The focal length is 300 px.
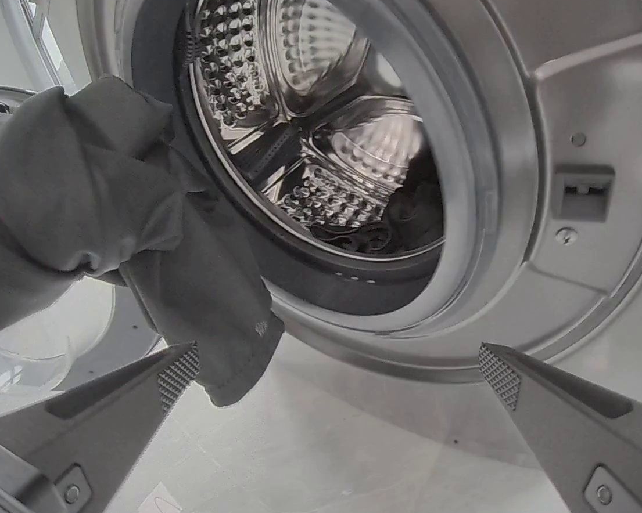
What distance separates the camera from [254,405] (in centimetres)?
52.6

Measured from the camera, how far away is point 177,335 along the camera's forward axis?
0.178m

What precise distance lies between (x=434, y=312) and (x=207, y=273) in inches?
5.60

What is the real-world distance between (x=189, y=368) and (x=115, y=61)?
0.906 feet

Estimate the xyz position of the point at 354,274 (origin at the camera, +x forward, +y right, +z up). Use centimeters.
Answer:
(32.2, 3.5, -2.0)

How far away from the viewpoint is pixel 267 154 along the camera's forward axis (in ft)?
1.520

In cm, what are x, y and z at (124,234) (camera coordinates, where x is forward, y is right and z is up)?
(13.0, -9.4, 0.7)

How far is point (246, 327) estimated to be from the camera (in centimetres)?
19.6

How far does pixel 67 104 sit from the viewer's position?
0.372 ft

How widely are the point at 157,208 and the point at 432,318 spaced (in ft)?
0.570

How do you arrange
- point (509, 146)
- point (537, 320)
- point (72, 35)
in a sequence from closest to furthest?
point (509, 146), point (537, 320), point (72, 35)

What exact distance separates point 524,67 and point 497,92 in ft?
0.040

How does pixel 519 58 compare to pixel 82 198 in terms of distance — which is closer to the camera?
pixel 519 58

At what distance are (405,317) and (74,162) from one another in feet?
0.700

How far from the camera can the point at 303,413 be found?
50.2cm

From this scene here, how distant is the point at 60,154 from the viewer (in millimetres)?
104

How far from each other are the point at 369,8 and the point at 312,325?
0.333m

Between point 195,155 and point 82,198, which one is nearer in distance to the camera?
point 82,198

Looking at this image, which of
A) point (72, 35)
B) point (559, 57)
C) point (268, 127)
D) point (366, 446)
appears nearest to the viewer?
point (559, 57)

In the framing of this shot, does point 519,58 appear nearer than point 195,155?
Yes

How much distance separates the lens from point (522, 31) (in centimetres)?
6.1

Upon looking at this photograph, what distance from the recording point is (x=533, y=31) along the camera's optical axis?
0.059 meters

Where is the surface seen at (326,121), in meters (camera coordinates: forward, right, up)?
(0.486, 0.008, 0.232)
